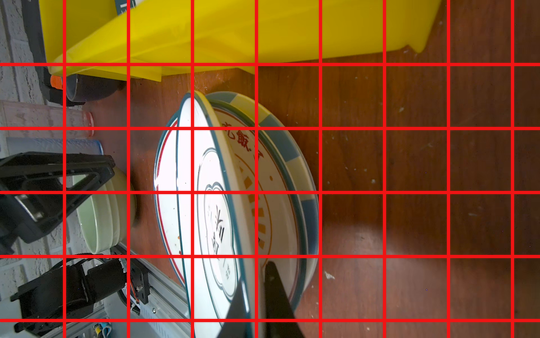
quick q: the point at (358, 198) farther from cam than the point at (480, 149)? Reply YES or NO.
YES

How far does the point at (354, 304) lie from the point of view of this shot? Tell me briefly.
13.5 cm or so.

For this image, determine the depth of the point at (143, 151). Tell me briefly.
Its depth is about 32.1 cm.

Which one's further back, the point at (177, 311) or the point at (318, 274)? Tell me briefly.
The point at (177, 311) is the farther one.

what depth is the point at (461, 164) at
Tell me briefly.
Around 9.5 cm.

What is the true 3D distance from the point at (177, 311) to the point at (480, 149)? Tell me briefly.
About 40.2 cm.

